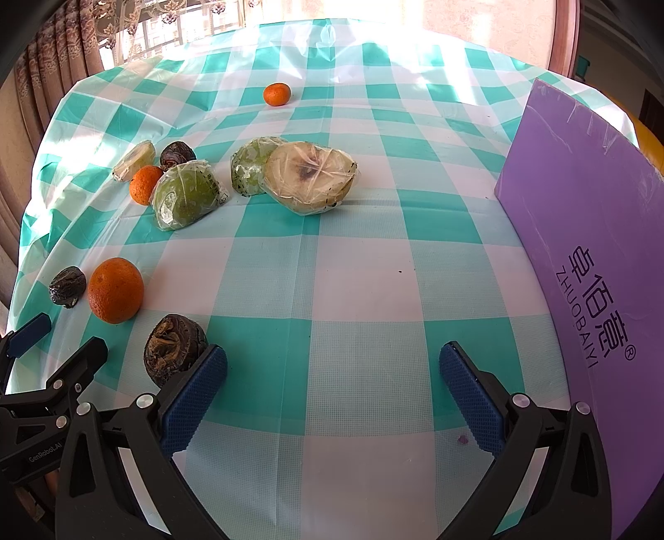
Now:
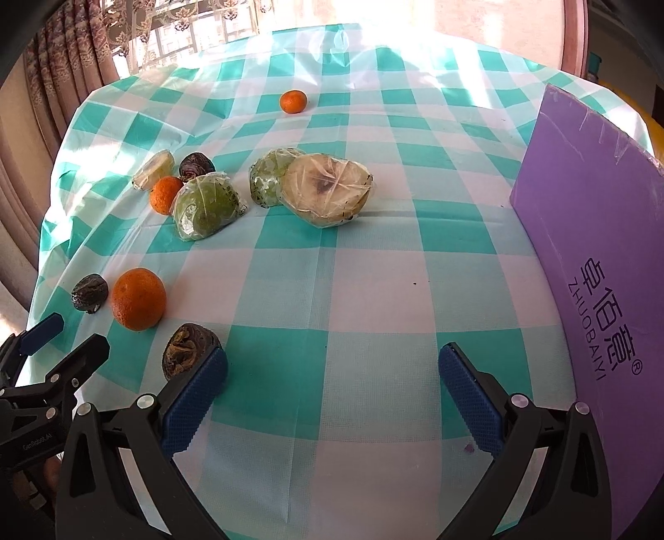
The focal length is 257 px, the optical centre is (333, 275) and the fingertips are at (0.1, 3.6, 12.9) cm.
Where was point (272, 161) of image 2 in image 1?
[255, 149]
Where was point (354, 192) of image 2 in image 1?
[338, 179]
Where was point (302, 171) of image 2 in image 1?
[285, 158]
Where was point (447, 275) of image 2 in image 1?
[433, 264]
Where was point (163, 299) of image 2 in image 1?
[141, 289]
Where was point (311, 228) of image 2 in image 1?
[293, 215]
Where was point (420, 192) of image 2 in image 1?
[404, 182]
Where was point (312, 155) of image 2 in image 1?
[295, 143]
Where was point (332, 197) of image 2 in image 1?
[315, 184]
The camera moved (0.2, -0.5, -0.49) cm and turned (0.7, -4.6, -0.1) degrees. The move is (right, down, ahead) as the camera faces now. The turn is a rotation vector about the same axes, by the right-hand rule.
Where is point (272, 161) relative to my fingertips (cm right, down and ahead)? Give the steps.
Match in image 1: (255, 149)
Lens distortion: too large to triangulate
Depth by eye ~ 18.2 cm
Right of the camera ~ -4.8 cm
Down from the camera ~ -8.9 cm
From the fingertips = (right, down, depth) - fingertips = (-4.8, -8.9, 18.2) - (0.1, 3.6, 12.9) = (-4.9, -12.5, 5.3) cm
Between the fingers? no
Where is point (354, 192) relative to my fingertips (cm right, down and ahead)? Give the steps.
Match in image 1: (338, 179)
Lens distortion: too large to triangulate
Depth by eye ~ 15.5 cm
Right of the camera ~ 1.3 cm
Down from the camera ~ -5.3 cm
From the fingertips = (right, down, depth) - fingertips = (1.3, -5.3, 15.5) - (0.1, 3.6, 12.9) = (1.2, -8.9, 2.6) cm
Between the fingers? no
